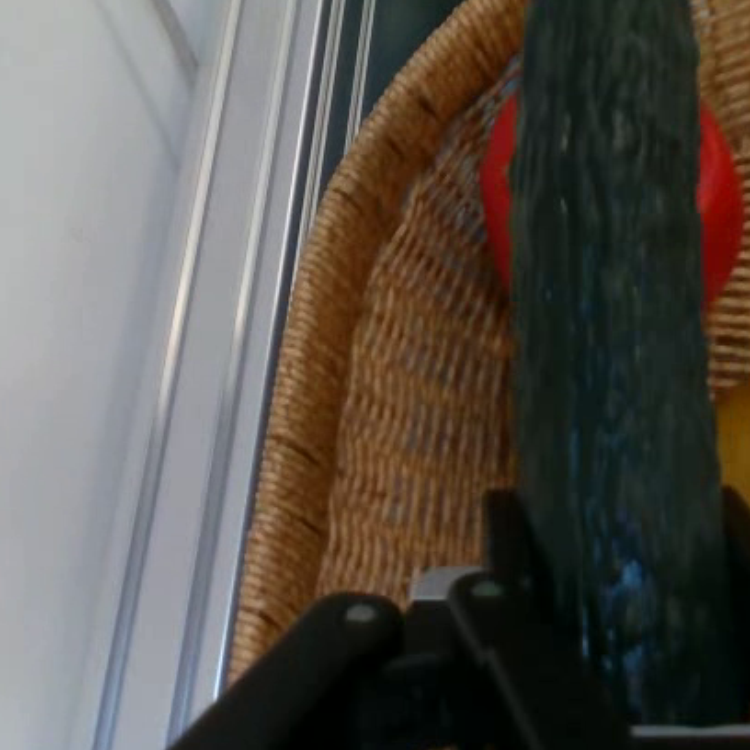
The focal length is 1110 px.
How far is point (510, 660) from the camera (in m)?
0.12
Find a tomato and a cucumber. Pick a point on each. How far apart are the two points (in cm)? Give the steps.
Tomato: pixel (719, 186), depth ≈ 27.0 cm
Cucumber: pixel (616, 432), depth ≈ 15.0 cm
Difference in the image plane ≈ 7.0 cm
Depth difference = 27.0 - 15.0 = 12.0 cm
Distance = √(difference in the image plane² + depth difference²) = √(7.0² + 12.0²) = 13.9 cm
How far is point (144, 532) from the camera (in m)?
0.42
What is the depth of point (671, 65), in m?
0.16
